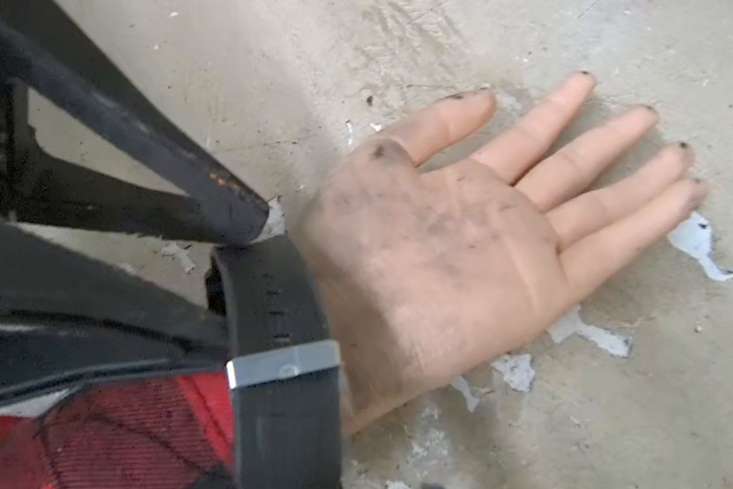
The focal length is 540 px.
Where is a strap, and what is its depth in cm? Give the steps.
Position in the image: (285, 369)
Endpoints: (230, 387), (340, 370)
Apparent span = √((340 − 230)² + (387 − 370)²) = 111 px
Actual span ≈ 2.2 cm
Depth = focal length × actual span / apparent span = 540 × 2.2 / 111 = 10.7 cm
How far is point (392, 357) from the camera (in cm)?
16.0
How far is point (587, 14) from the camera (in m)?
0.28
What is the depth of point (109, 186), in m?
0.14
